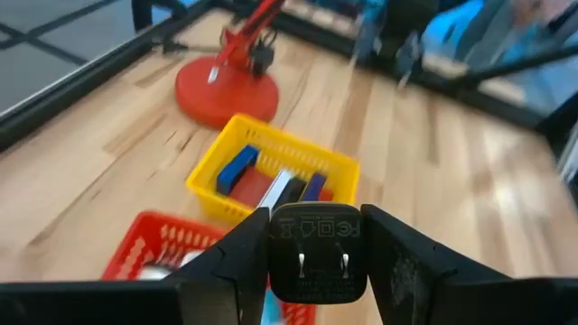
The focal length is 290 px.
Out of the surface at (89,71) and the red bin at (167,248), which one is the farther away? the surface at (89,71)
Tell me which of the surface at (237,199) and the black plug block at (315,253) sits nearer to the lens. the black plug block at (315,253)
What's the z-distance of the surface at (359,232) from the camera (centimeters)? roughly 9cm
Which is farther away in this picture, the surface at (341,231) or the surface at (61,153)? the surface at (61,153)
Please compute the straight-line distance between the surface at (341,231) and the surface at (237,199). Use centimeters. roughly 23cm
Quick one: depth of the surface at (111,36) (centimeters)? roughly 187cm
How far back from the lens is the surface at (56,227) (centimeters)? roughly 26cm
